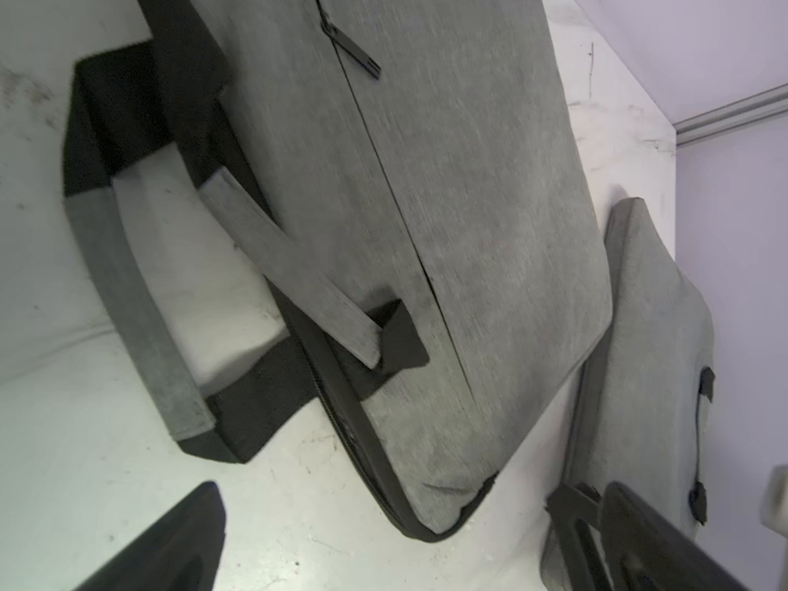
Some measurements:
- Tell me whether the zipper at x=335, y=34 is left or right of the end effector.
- left
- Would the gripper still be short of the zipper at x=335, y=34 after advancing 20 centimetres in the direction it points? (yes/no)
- no
